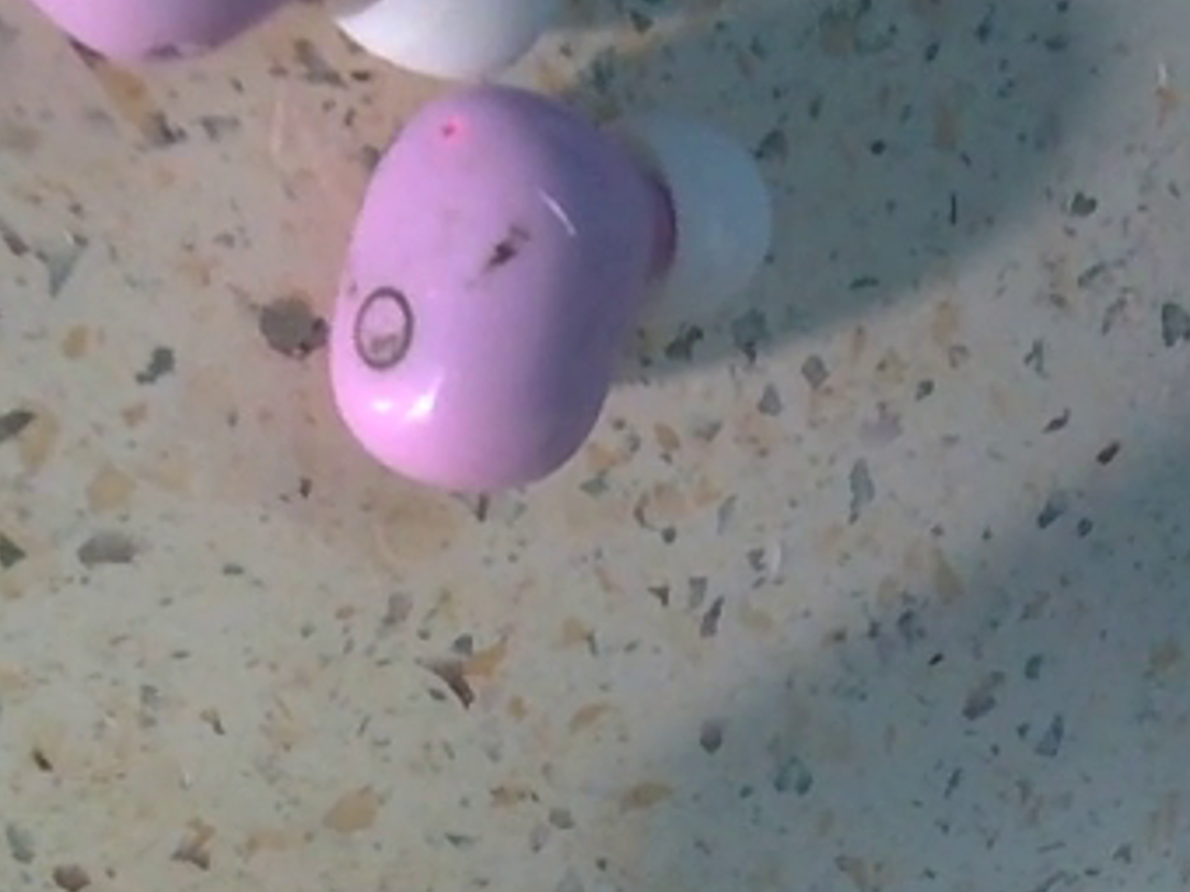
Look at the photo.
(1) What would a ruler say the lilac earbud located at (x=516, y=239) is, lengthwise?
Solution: I'd guess 0.025 m.
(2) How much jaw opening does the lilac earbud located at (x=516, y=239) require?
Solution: About 0.016 m, judging by the image.
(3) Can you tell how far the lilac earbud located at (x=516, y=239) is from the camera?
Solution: It's roughly 0.068 m from the lens.
